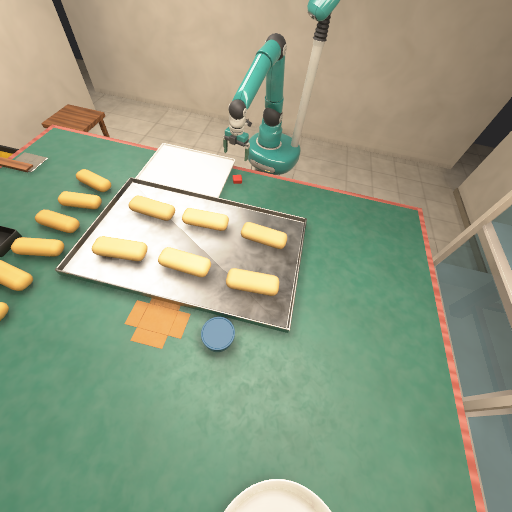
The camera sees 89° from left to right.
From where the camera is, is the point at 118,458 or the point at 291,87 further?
the point at 291,87

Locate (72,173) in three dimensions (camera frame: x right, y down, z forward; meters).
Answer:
(-0.978, -0.440, 1.385)

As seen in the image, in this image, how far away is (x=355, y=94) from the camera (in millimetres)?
2861

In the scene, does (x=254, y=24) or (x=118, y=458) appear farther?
(x=254, y=24)

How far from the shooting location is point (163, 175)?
1.437 metres

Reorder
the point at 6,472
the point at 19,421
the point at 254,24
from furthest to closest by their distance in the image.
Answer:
the point at 254,24, the point at 19,421, the point at 6,472

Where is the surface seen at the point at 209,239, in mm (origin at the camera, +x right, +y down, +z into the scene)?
(-217, -77, 1214)

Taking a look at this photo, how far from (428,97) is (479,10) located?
0.682 m

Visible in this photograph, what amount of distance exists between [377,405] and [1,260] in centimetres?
150.9

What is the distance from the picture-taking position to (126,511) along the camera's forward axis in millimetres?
689

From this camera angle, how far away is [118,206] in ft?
4.180

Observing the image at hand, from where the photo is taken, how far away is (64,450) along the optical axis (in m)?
0.746

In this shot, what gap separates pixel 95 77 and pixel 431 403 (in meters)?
4.603

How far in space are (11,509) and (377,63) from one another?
3.720 meters

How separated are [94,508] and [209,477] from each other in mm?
301

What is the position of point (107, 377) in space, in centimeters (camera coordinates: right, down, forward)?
(-49.2, 40.3, 86.1)

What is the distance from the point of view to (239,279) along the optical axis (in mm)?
1045

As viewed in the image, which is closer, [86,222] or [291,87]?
[86,222]

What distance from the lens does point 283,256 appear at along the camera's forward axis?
1.200 meters

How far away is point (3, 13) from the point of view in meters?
2.072

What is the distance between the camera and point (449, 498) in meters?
0.770

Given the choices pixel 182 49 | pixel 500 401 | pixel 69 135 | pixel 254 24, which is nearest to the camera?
pixel 500 401

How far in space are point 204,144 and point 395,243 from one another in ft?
8.284
